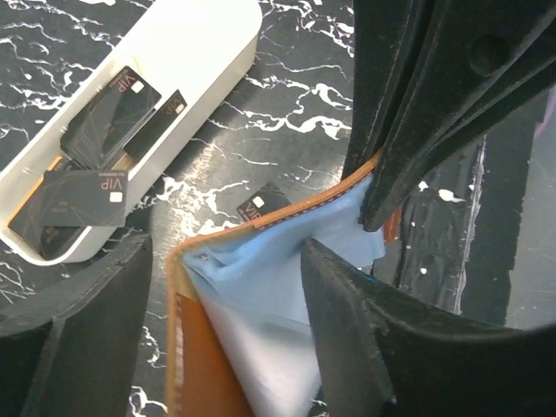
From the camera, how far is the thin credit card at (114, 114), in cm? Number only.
40.5
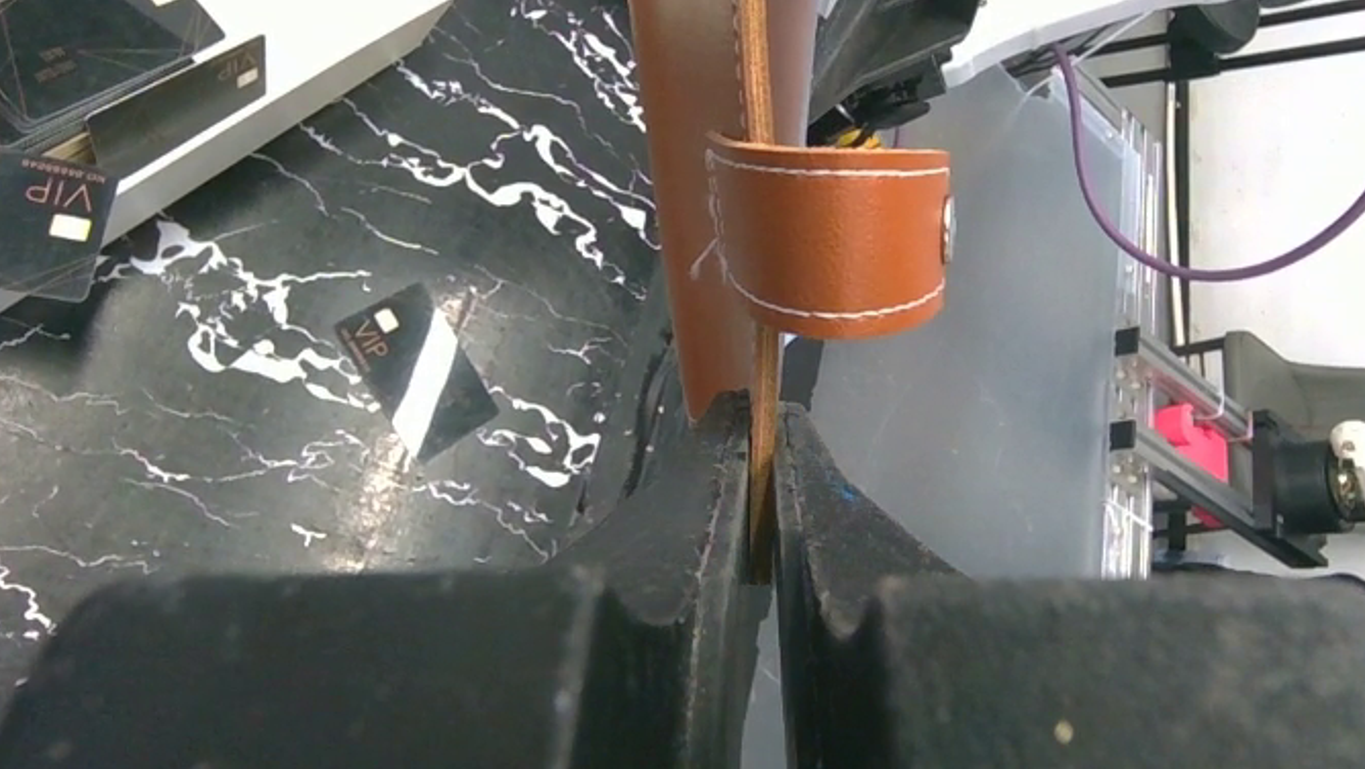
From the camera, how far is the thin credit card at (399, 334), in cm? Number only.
47.1
